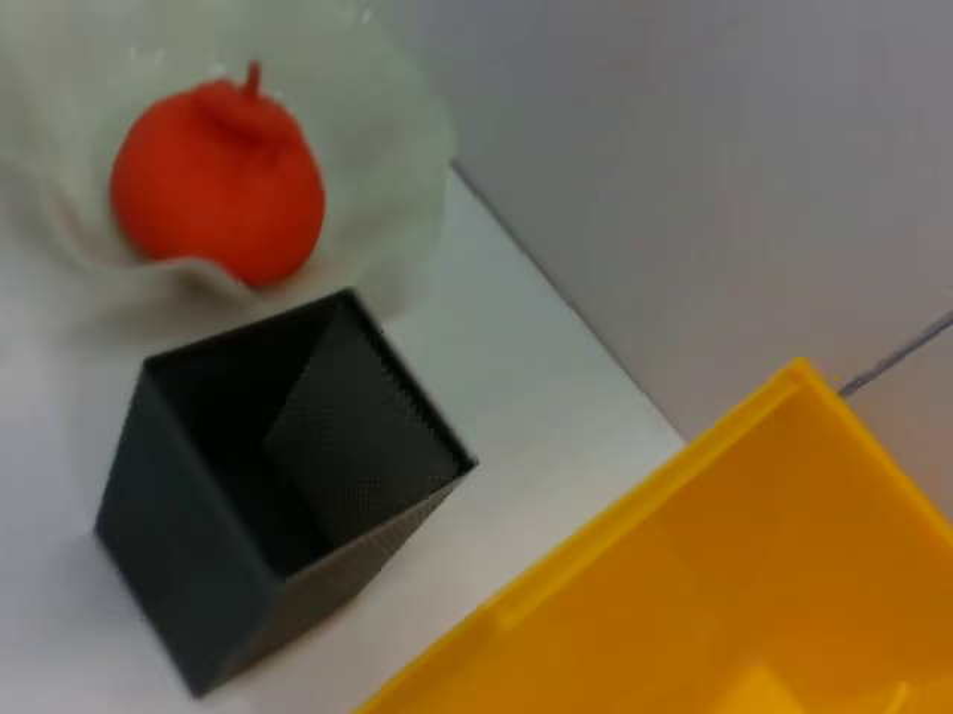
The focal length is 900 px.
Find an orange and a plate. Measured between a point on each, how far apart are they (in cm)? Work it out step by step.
Orange: pixel (216, 177), depth ≈ 37.0 cm
Plate: pixel (411, 165), depth ≈ 46.1 cm
Gap in the image plane ≈ 7.6 cm
Depth gap = 46.1 - 37.0 = 9.1 cm
Straight-line distance = sqrt(gap in the image plane^2 + depth gap^2) = sqrt(7.6^2 + 9.1^2) = 11.9 cm
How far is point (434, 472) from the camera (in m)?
0.282
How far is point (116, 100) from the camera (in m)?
0.419
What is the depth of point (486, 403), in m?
0.431
